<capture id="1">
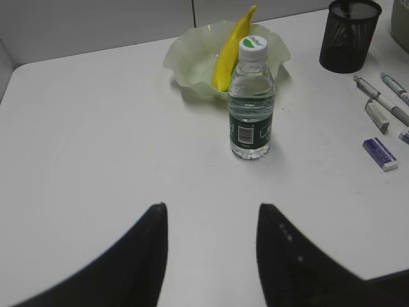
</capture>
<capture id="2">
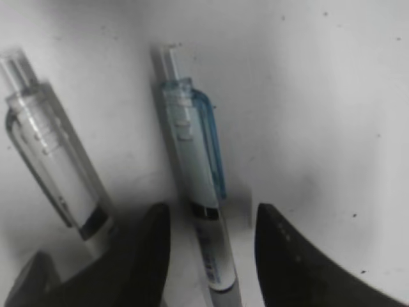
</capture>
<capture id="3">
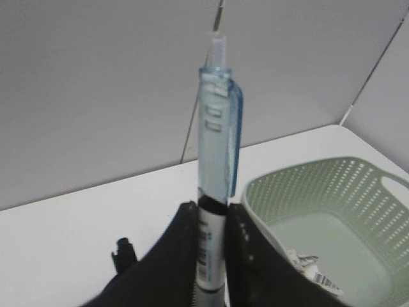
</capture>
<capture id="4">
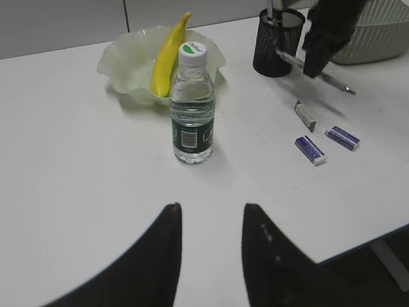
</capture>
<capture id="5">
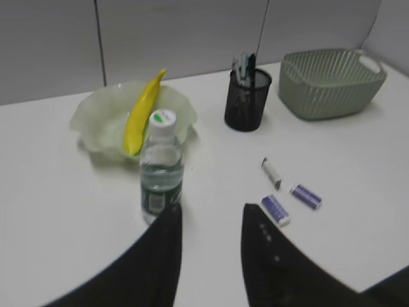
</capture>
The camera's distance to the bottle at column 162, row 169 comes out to 39 cm.
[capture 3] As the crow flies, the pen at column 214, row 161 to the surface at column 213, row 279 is 5 cm.
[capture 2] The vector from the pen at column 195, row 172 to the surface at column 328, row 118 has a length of 6 cm.
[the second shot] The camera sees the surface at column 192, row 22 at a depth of 11 cm.
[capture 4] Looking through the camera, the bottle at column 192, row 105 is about 38 cm away.
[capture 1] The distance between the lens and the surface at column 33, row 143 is 51 cm.
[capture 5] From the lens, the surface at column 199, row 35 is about 73 cm away.
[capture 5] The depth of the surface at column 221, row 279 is 39 cm.
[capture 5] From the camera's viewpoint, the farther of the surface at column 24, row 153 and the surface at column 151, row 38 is the surface at column 151, row 38.
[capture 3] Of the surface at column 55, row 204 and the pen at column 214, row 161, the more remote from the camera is the surface at column 55, row 204.
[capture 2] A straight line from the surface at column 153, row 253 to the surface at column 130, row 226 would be 4 cm long.
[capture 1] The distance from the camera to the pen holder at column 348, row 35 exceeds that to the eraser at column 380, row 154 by 10 cm.
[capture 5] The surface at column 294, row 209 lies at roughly 48 cm from the camera.
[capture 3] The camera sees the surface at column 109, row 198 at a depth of 36 cm.
